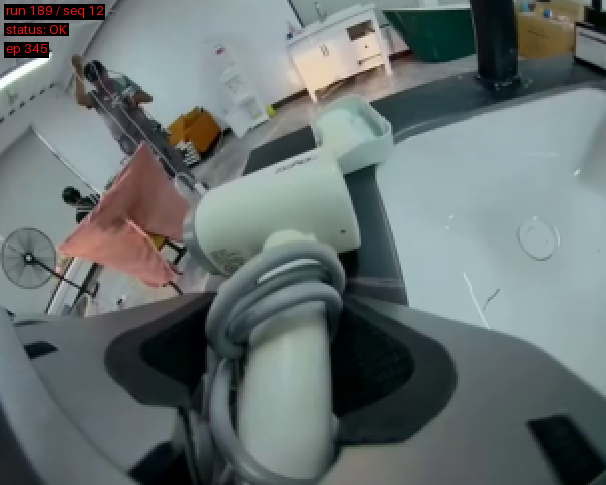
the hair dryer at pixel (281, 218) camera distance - 10.6cm.
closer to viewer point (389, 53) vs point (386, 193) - Point (386, 193).
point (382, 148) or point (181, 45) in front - Point (382, 148).
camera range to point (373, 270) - 14.5cm.
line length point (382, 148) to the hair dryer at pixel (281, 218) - 14.0cm.
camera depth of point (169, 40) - 140.7cm.
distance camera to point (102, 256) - 64.8cm.
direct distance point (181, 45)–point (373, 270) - 331.3cm.
